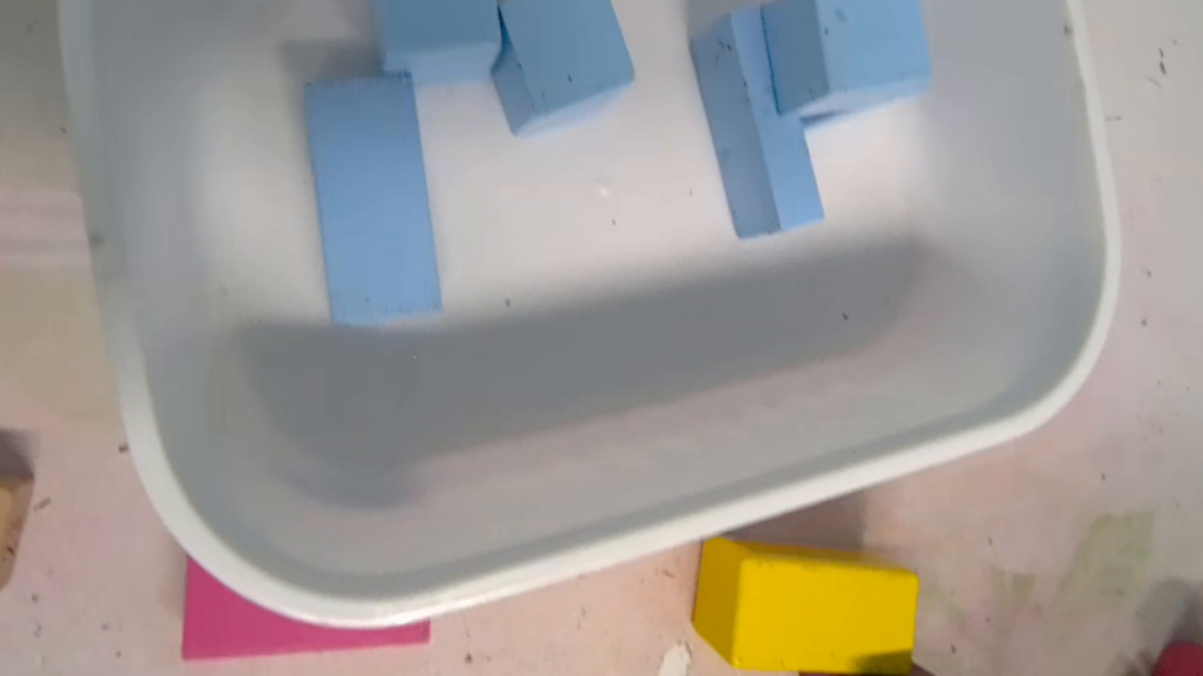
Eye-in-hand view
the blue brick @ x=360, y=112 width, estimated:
1in
